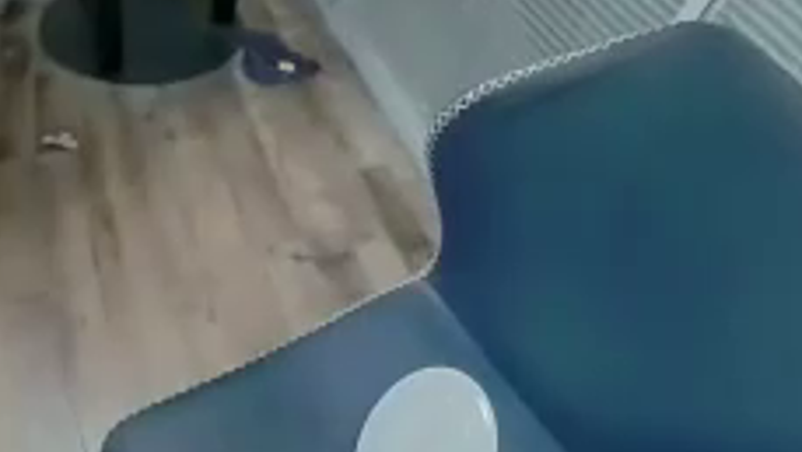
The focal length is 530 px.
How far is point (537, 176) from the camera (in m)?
0.47
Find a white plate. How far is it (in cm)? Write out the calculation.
Pixel: (425, 439)
Opposite edges: (358, 443), (495, 443)
Size in the image = 495 − 358 = 137 px
Actual size ≈ 13.3 cm
Depth = focal length × actual size ÷ size in the image = 530 × 13.3 ÷ 137 = 51.5 cm
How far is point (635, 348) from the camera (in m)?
0.47
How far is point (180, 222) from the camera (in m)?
1.07
